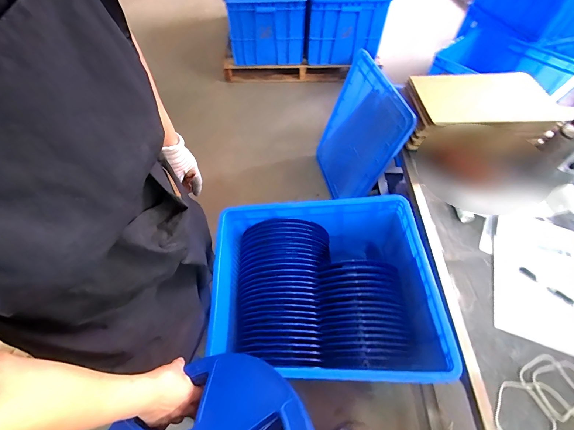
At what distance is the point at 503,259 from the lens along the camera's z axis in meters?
0.767

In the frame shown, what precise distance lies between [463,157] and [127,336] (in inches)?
41.59

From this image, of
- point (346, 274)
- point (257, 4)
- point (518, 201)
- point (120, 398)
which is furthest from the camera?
point (257, 4)

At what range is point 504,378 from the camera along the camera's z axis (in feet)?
2.068

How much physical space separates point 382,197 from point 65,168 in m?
0.793

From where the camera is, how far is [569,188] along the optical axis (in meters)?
0.897

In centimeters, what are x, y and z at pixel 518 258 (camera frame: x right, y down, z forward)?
(61.2, 11.5, 77.0)

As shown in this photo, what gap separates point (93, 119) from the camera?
215 millimetres

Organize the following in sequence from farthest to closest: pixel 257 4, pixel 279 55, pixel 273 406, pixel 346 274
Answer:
pixel 279 55, pixel 257 4, pixel 346 274, pixel 273 406

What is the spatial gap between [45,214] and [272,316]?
2.330 feet

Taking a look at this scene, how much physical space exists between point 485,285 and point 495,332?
11.3 centimetres

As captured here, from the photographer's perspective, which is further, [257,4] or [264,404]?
[257,4]

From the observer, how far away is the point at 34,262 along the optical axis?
199 millimetres

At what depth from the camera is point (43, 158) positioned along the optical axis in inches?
7.25

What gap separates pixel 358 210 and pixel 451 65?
116.0 cm

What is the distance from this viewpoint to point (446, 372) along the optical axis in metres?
0.645

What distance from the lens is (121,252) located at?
372mm

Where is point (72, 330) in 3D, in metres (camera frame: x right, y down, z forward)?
(-0.310, 0.167, 0.407)

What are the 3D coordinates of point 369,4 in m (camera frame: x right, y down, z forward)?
(0.482, -1.234, 1.648)

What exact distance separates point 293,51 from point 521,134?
1448 mm

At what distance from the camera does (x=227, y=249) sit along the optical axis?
95.7 centimetres

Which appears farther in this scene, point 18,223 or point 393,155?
point 393,155
